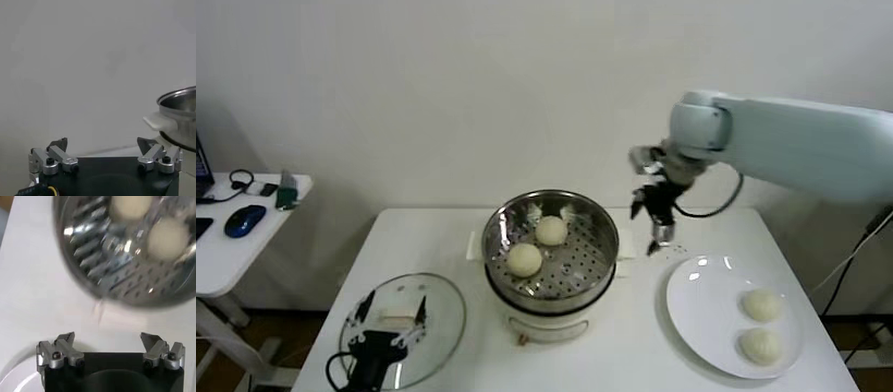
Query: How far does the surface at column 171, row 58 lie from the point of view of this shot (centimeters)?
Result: 64.8 cm from the camera.
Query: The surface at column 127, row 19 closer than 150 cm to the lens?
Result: yes
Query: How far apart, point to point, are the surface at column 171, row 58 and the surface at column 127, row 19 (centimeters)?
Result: About 21.7 cm.
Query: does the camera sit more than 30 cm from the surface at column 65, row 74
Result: yes
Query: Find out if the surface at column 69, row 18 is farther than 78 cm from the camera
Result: no
